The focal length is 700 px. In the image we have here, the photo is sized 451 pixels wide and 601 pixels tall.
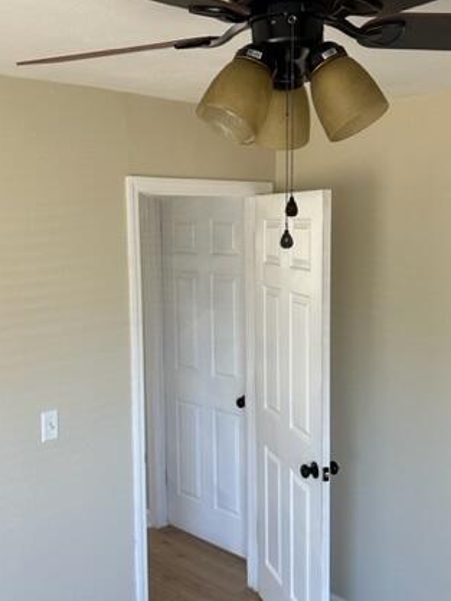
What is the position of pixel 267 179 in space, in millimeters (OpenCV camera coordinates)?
(205, -593, 3413)

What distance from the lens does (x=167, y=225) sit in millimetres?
4039

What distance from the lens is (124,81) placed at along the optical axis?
2502 mm

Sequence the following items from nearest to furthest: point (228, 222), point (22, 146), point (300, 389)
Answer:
point (22, 146)
point (300, 389)
point (228, 222)

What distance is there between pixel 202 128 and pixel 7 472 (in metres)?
1.62

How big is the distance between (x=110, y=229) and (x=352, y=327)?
1.17m

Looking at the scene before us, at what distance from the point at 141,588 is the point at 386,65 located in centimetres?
229

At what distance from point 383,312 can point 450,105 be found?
2.90 ft

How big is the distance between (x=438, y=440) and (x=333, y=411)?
55 centimetres

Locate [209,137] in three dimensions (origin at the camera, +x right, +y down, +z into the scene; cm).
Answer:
(-7, -72, 309)

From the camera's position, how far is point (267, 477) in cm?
334

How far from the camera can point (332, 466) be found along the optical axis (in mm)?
2736

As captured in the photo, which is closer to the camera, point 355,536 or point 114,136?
point 114,136

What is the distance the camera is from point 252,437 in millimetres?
3496

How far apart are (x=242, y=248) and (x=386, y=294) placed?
2.96ft

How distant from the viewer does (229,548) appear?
3.96m

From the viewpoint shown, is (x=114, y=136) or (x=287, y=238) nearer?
(x=287, y=238)

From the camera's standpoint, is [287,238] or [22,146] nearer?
[287,238]

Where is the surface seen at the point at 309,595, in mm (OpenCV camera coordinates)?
(346, 1222, 2876)

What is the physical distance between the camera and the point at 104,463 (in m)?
2.80

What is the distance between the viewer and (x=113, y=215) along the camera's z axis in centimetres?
274

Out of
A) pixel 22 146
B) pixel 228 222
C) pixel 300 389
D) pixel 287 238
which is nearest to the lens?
pixel 287 238

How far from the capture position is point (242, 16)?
1.08m
